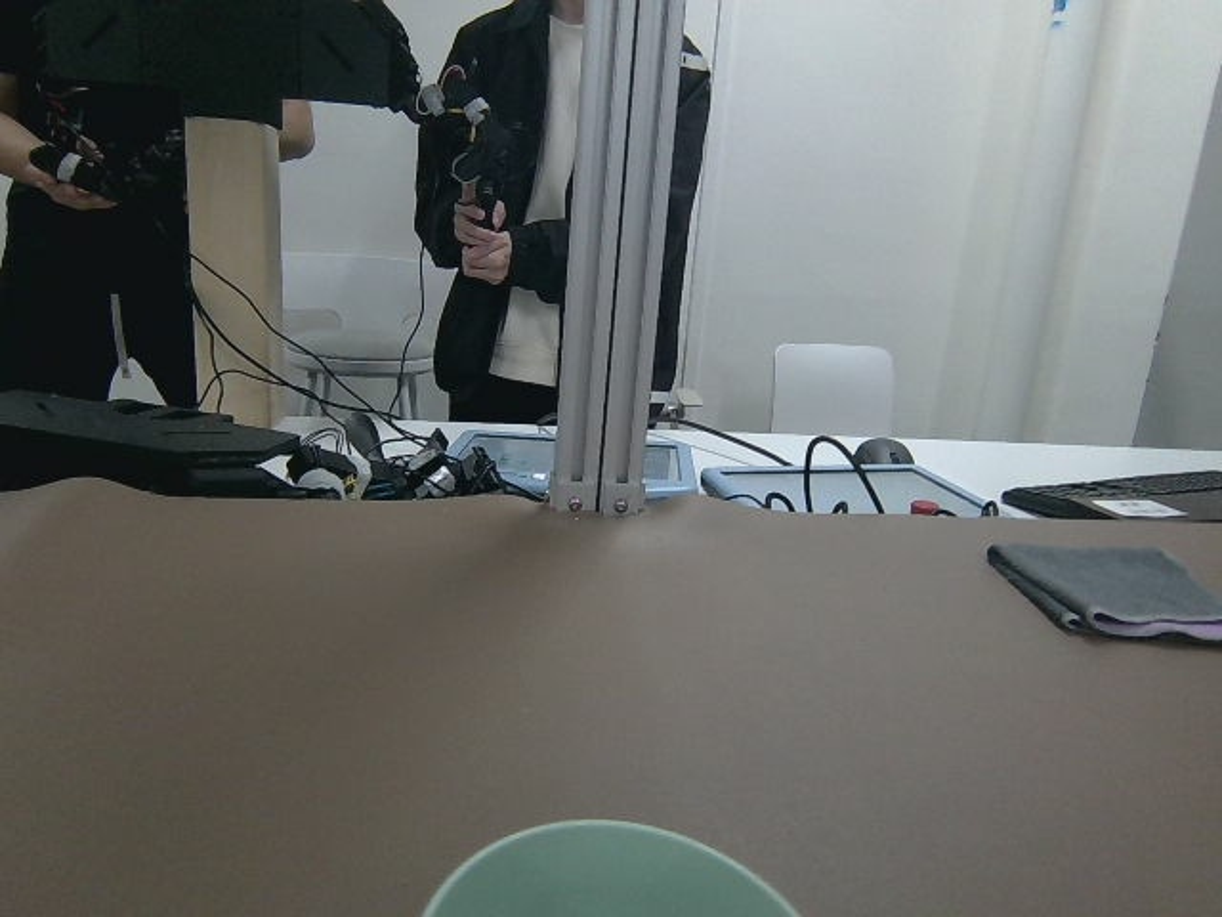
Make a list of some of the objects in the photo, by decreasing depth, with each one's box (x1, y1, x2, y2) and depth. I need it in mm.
1. white chair: [769, 344, 894, 436]; 2204 mm
2. black computer mouse: [853, 437, 915, 464]; 1222 mm
3. aluminum post: [550, 0, 685, 514]; 555 mm
4. gray cloth: [987, 544, 1222, 642]; 541 mm
5. light green cup: [424, 820, 796, 917]; 203 mm

